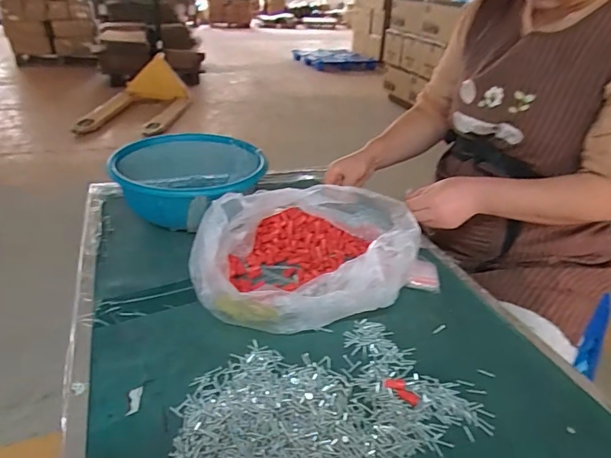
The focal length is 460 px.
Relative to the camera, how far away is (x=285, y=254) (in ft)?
2.619

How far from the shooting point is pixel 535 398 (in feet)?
1.818

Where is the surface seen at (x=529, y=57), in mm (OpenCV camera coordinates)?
(374, -286, 763)

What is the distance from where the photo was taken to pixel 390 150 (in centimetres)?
103.3

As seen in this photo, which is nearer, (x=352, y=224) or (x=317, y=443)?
(x=317, y=443)

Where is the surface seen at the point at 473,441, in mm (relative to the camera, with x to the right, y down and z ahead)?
(181, 229, 491)

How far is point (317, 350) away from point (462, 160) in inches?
20.26

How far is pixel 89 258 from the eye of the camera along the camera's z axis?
77.0cm

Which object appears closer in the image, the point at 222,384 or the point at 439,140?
the point at 222,384

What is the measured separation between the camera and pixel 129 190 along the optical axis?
31.79 inches

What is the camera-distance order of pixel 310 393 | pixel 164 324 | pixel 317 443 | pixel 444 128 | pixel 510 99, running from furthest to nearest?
1. pixel 444 128
2. pixel 510 99
3. pixel 164 324
4. pixel 310 393
5. pixel 317 443

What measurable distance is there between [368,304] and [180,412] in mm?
272

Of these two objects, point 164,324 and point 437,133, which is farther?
point 437,133

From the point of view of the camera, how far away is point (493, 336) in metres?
0.647

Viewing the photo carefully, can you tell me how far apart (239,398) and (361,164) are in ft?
1.907

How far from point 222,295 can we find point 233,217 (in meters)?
0.170

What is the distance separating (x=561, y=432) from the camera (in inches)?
20.23

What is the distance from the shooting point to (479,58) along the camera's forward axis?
2.872ft

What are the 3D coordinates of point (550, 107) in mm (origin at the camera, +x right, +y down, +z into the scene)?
(402, -200, 749)

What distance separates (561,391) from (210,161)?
0.810 m

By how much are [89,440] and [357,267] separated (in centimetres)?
38.9

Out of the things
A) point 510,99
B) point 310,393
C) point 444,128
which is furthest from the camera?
point 444,128

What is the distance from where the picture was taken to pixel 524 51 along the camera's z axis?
77.1cm
